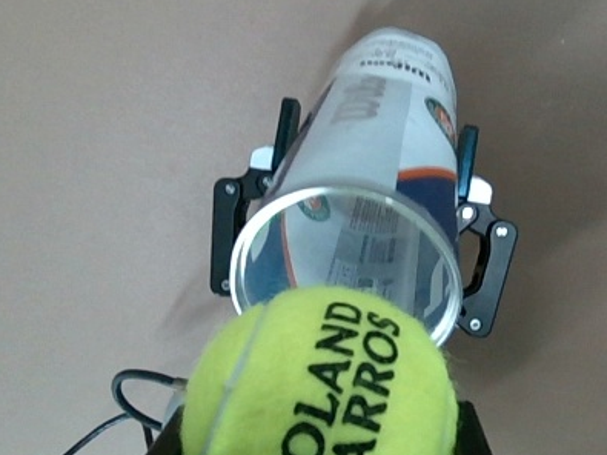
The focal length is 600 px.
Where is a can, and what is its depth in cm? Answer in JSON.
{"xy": [355, 214], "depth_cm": 20.4}
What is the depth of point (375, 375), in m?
0.12
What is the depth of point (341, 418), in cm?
11.6
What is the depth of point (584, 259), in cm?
41.2
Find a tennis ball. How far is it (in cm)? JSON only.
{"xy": [318, 429], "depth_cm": 11.5}
